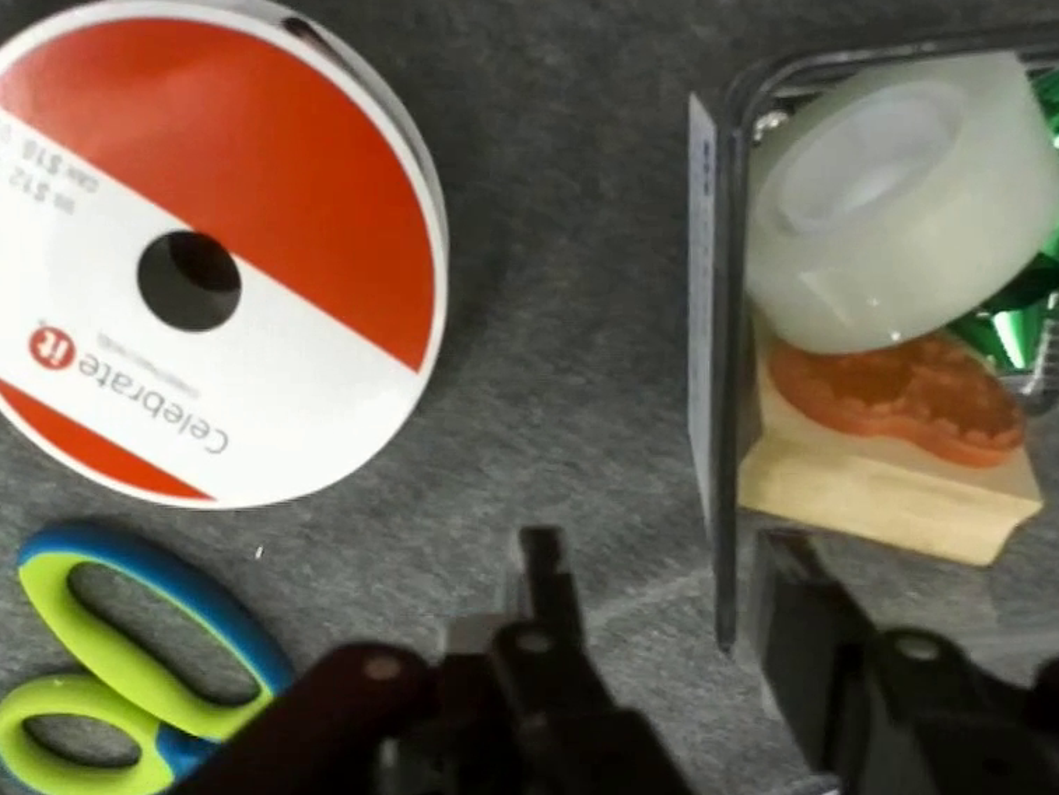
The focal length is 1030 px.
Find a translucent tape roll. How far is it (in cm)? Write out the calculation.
Position in the image: (910, 178)
Edge pixels: (843, 82), (946, 322)
Size in pixels = sqrt((946 - 843)**2 + (322 - 82)**2) = 261 px
True size ~ 4.2 cm
Distance = focal length * true size / size in pixels = 1030 * 4.2 / 261 = 16.6 cm
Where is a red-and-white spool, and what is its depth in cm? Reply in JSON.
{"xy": [175, 115], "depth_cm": 18.4}
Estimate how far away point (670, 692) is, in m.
0.28
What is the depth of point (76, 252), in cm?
19.6
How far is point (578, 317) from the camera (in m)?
0.23
